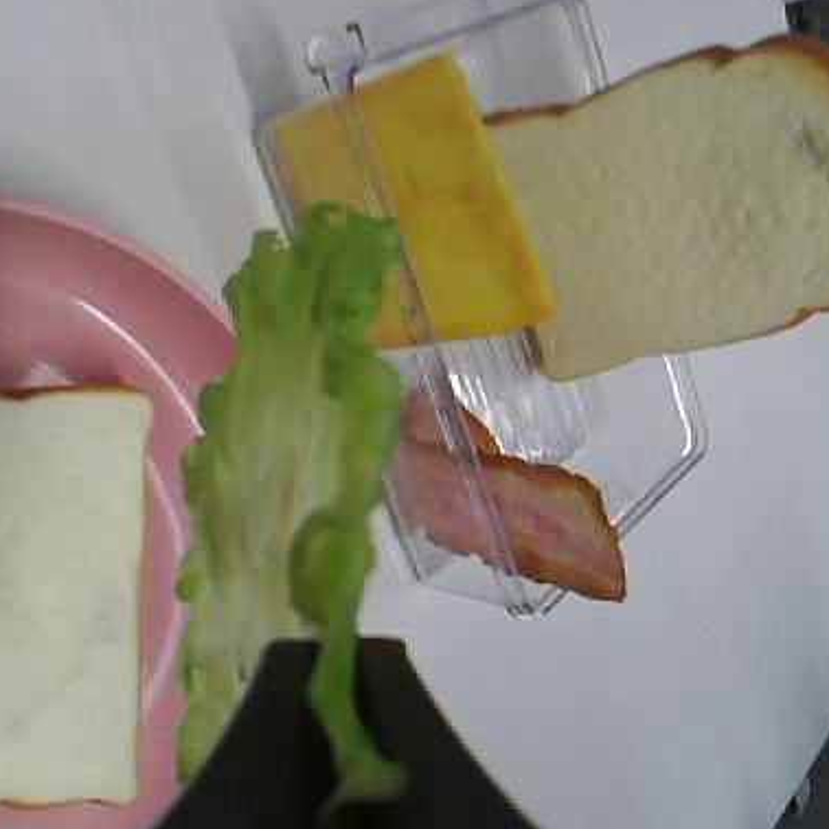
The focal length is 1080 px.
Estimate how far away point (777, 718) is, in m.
0.573
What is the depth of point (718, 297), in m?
0.382
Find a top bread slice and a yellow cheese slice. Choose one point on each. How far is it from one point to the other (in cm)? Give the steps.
Top bread slice: at (711, 205), depth ≈ 37.0 cm
Yellow cheese slice: at (477, 262), depth ≈ 30.6 cm
Offset across the image ≈ 9.3 cm
Depth offset = 37.0 - 30.6 = 6.4 cm
Distance = √(offset across the image² + depth offset²) = √(9.3² + 6.4²) = 11.3 cm
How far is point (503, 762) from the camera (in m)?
0.420
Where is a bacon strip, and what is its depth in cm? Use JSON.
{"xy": [564, 540], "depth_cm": 32.1}
